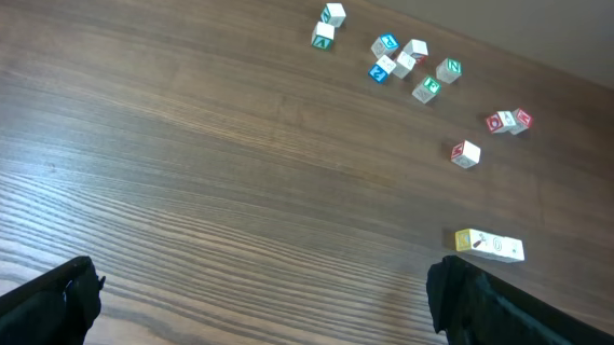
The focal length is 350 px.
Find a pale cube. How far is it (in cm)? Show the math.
Pixel: (384, 46)
Edges: (372, 51), (395, 40)
Size in pixels = sqrt((395 - 372)**2 + (51 - 40)**2) = 25 px
Physical size ~ 4.3 cm
Depth = focal length * physical size / size in pixels = 350 * 4.3 / 25 = 60.2 cm
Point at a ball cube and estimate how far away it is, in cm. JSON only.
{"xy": [325, 30], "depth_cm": 59.1}
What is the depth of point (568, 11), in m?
0.64
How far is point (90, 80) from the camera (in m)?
0.48
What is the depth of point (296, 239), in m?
0.46
